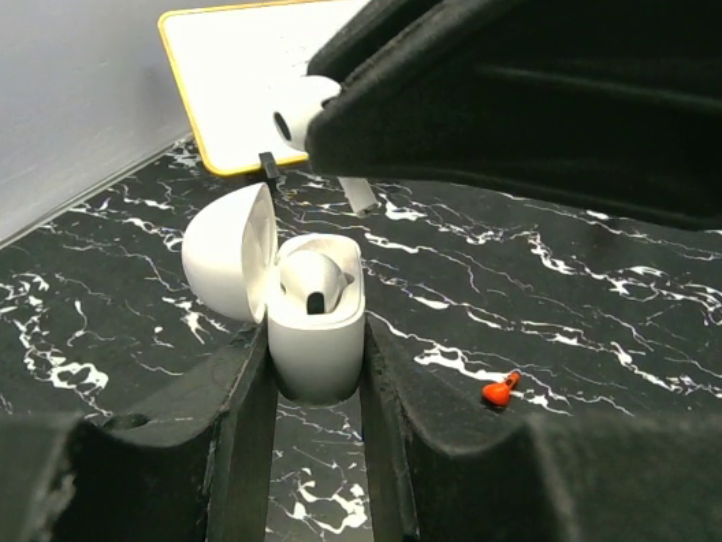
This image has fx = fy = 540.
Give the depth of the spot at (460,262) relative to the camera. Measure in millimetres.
472 mm

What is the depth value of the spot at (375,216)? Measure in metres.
0.523 m

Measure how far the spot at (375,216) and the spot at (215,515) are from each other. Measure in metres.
0.462 m

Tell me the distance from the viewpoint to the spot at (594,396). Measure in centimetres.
36.3 cm

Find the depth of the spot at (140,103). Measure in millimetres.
610 mm

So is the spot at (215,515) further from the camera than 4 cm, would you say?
yes

